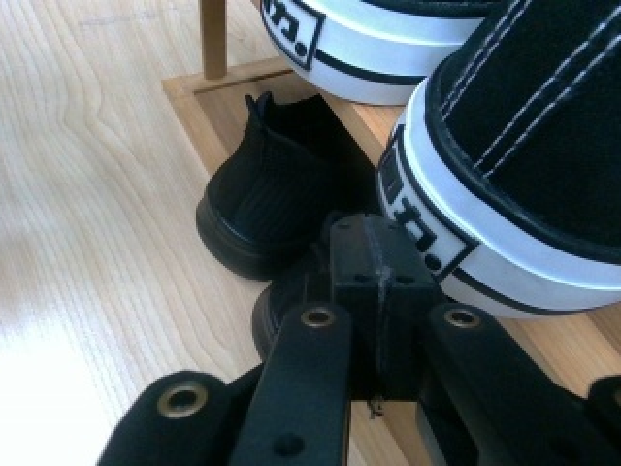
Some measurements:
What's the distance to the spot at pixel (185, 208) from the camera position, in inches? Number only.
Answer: 12.7
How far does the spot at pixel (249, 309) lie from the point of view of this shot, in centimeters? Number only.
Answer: 29.1
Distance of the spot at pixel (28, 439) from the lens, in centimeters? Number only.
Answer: 23.3
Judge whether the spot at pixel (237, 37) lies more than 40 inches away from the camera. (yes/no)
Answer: no
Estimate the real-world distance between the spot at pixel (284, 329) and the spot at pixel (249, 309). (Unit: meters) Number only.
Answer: 0.225
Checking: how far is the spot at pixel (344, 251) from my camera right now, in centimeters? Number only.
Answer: 9.7
